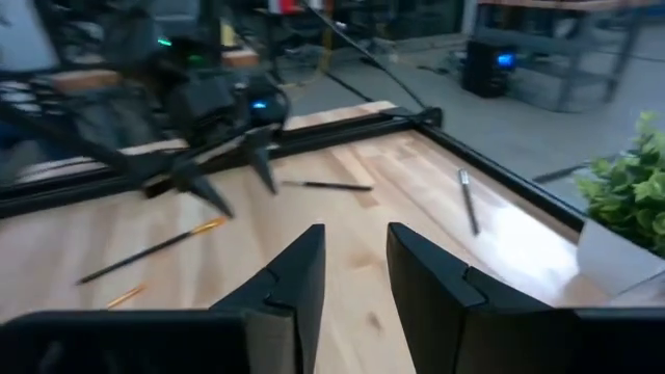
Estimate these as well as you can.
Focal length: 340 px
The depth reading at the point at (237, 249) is 0.411m.
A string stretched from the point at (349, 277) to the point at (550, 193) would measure 0.292m.
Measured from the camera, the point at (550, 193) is 0.441m away.
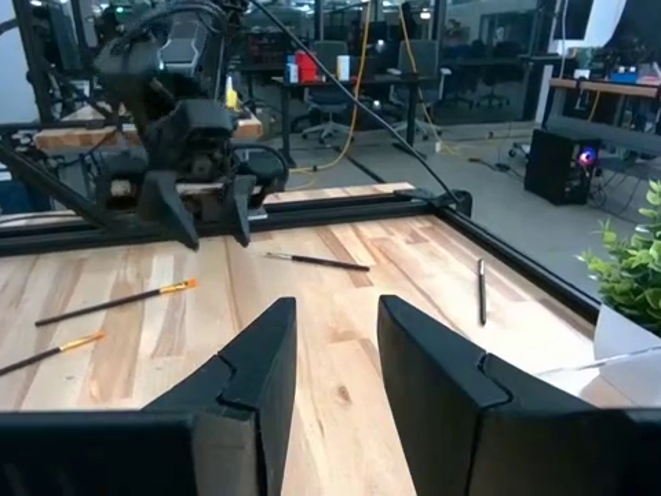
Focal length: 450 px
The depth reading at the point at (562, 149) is 3.276m.
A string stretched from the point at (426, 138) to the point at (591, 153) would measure 2.118m.
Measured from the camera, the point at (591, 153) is 3.221m away.
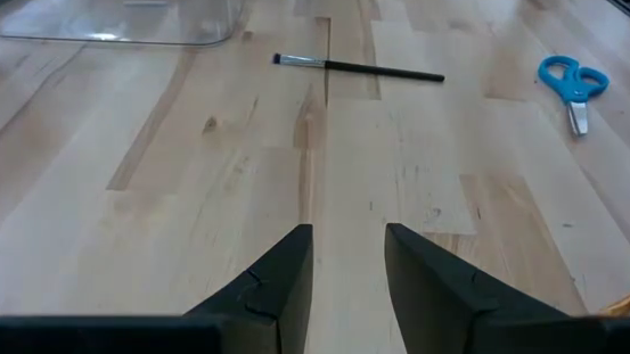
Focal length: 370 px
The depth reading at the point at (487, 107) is 0.291m.
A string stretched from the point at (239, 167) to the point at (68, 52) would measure 0.224m.
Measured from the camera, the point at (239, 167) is 0.235m away.
